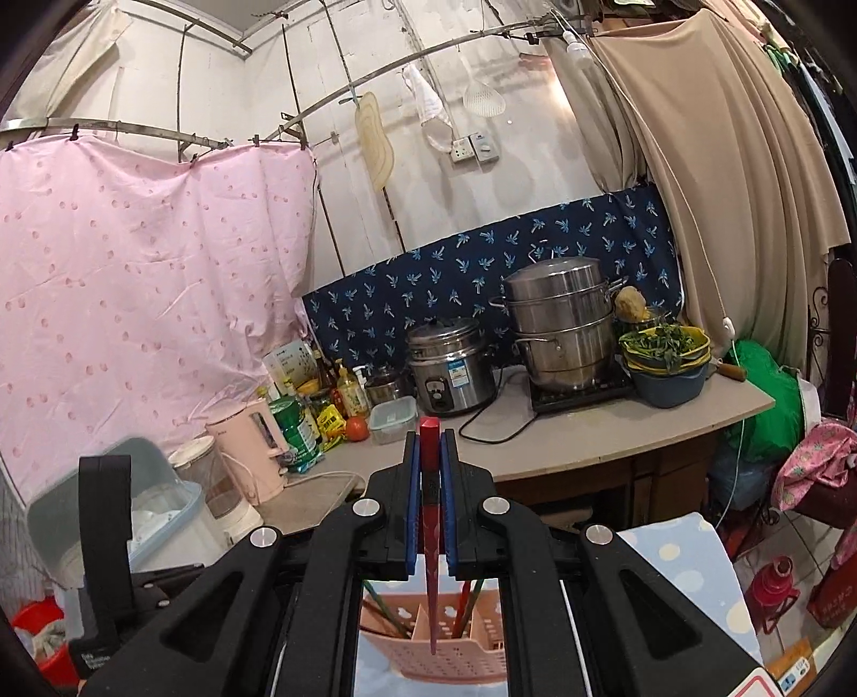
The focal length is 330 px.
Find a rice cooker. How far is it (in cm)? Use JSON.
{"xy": [448, 351], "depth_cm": 94.5}
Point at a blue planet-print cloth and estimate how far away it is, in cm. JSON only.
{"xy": [361, 316], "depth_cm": 129.0}
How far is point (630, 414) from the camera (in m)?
0.689
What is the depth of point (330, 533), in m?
0.065
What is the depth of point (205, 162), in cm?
82.4
